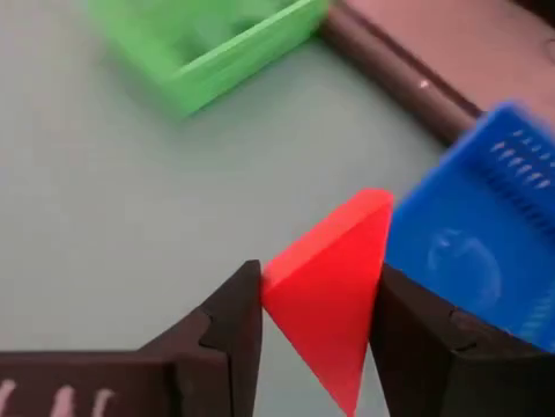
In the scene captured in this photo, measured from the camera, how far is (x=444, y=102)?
10.19 inches

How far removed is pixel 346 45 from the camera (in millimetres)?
280

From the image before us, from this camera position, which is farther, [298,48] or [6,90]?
[298,48]

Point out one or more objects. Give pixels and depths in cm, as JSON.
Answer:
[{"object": "red block", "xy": [330, 278], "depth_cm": 8.2}]

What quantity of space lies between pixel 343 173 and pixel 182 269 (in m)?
0.116

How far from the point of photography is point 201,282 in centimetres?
19.7

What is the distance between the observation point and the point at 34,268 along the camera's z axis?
0.608 ft

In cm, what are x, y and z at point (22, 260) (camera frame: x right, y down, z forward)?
(-12.8, 2.6, 18.6)

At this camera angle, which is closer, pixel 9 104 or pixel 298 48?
pixel 9 104

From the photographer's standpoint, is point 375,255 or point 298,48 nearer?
point 375,255

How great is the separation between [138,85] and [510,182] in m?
0.252

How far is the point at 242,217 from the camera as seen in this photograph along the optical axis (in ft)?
0.708

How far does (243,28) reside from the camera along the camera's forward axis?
26.9 centimetres

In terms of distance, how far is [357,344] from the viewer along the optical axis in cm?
8.7

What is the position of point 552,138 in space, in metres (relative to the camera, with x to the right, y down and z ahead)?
(0.162, -0.041, 0.221)

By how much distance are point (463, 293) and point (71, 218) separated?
225 millimetres

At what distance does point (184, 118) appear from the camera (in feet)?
0.782

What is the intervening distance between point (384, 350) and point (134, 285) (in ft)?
0.468
